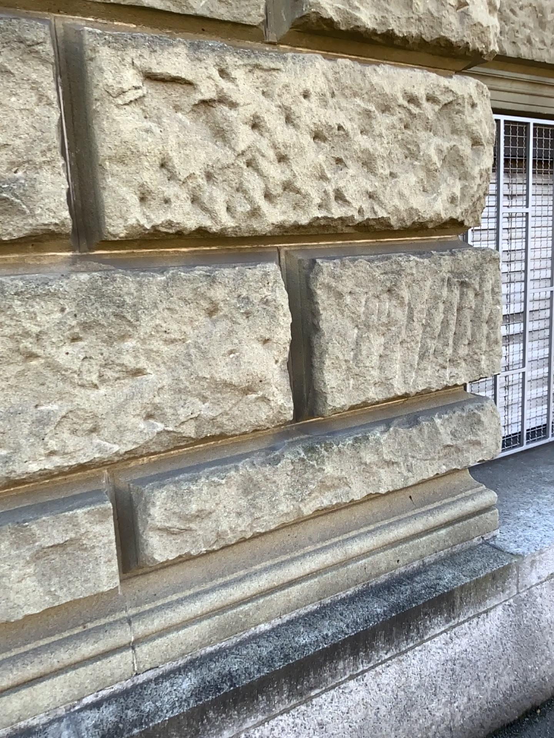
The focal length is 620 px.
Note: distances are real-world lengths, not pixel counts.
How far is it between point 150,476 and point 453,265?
109cm

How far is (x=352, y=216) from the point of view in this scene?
1.66 metres

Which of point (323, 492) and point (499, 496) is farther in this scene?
point (499, 496)

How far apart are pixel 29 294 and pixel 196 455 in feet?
1.88

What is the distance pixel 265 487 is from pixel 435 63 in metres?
1.35

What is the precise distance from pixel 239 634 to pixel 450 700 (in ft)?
2.54

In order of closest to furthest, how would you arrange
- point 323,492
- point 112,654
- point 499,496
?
point 112,654, point 323,492, point 499,496

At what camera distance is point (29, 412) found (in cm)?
127

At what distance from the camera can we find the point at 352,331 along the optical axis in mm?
1687

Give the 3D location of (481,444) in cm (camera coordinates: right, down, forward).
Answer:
(67, 27, 201)

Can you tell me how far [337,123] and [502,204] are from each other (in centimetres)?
162

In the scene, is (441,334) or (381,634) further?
(441,334)

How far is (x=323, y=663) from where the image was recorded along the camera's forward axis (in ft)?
5.30

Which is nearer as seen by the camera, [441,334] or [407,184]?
[407,184]

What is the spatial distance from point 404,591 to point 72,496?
3.31 ft

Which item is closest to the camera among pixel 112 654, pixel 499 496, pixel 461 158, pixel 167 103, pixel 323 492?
pixel 167 103

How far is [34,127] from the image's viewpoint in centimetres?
123

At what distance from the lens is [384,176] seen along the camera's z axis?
1.70 m

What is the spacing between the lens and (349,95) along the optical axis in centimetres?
161

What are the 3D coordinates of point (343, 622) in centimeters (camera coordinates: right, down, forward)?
(18, 71, 168)

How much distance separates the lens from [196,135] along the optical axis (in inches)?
55.0

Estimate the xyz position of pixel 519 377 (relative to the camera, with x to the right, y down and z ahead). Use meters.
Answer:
(1.20, 0.08, 3.02)

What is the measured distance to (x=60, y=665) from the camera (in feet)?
4.55
